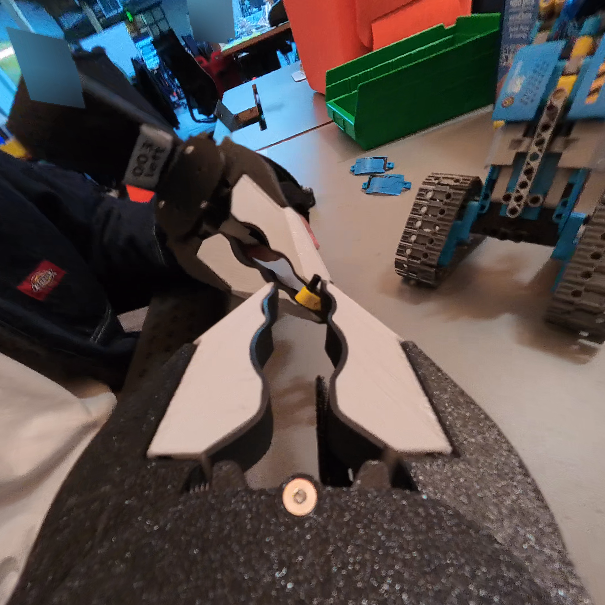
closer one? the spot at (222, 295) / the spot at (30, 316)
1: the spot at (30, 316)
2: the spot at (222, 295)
1
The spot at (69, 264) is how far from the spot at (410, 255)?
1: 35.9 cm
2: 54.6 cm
1
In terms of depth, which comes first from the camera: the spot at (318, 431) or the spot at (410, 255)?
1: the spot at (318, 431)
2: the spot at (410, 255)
1
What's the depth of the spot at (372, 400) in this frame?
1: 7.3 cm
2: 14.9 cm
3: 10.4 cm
1
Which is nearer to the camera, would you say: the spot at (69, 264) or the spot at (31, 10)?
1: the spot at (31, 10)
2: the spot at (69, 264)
2
